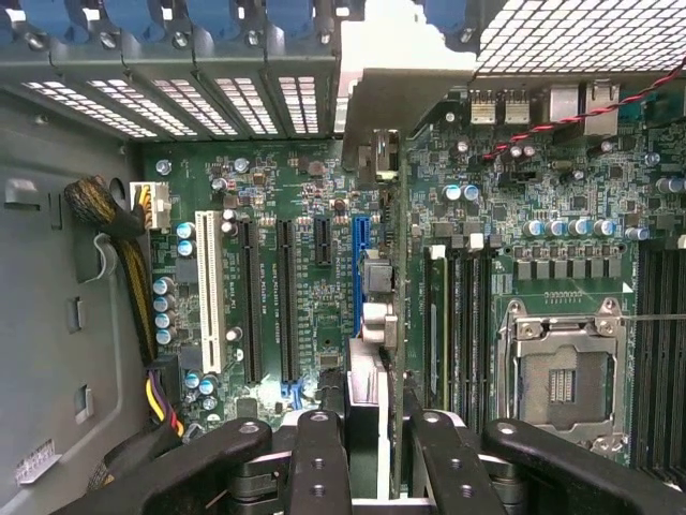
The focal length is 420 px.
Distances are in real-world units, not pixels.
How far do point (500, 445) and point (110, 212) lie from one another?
0.16 metres

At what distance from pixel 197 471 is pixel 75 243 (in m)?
0.13

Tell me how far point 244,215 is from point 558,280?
18.0 cm

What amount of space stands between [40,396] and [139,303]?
7.4 centimetres

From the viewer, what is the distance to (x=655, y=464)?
0.812ft

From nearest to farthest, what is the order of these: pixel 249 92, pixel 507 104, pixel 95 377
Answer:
pixel 249 92, pixel 95 377, pixel 507 104

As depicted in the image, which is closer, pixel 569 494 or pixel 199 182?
pixel 569 494

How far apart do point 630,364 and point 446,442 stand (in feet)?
0.69

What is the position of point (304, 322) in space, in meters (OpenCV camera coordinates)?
(-0.021, 0.033, 0.236)

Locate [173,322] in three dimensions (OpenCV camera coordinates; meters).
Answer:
(-0.092, 0.033, 0.230)

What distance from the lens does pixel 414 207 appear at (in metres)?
0.23

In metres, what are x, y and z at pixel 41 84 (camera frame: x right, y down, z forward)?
(-0.096, -0.057, 0.133)

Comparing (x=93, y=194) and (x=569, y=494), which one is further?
(x=93, y=194)

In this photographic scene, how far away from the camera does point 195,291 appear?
23.2 centimetres

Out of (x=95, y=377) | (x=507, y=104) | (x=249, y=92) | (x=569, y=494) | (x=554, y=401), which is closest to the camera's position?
(x=569, y=494)

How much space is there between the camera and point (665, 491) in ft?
0.26

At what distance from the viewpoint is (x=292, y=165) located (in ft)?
0.75

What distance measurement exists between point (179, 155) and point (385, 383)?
171 millimetres

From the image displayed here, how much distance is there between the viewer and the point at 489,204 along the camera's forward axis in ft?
0.77

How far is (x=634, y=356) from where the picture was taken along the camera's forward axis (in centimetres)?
24.5

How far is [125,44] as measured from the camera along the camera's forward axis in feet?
0.39

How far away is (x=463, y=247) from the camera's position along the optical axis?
0.22 metres

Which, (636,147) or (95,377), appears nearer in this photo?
(95,377)
